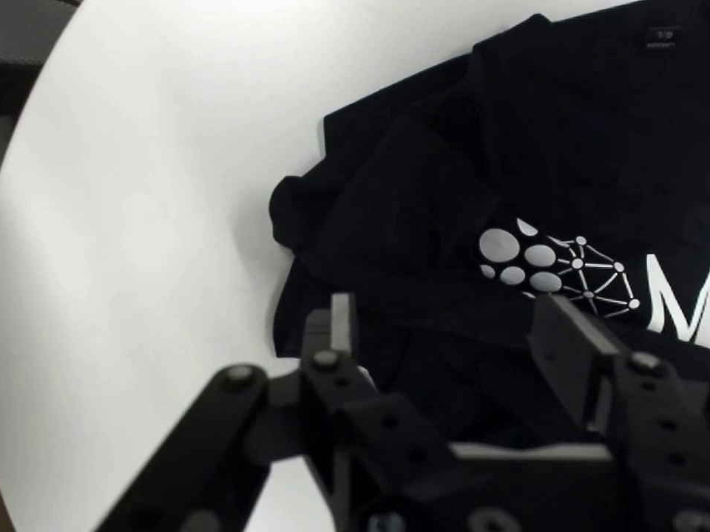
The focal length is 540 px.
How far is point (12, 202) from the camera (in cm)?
35.7
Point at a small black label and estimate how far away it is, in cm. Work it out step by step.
Location: (661, 38)
Opposite edges: (644, 38), (682, 38)
Apparent size = 682 - 644 = 38 px
Actual size ≈ 2.3 cm
Depth = focal length · actual size / apparent size = 540 · 2.3 / 38 = 32.7 cm
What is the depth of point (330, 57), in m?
0.338
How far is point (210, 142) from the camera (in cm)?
35.0
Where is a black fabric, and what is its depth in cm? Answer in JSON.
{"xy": [530, 171], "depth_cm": 35.7}
